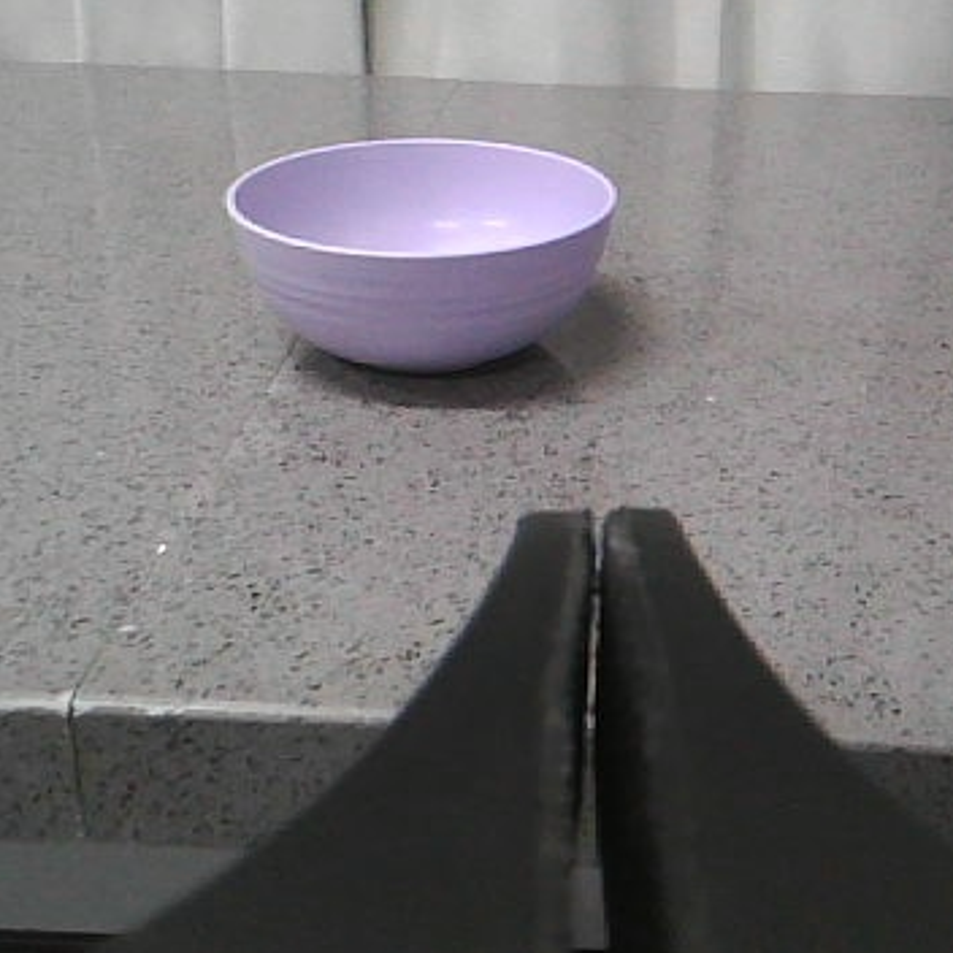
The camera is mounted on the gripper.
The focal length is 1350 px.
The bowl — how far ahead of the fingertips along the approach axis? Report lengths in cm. 39.0 cm
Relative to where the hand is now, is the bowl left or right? left
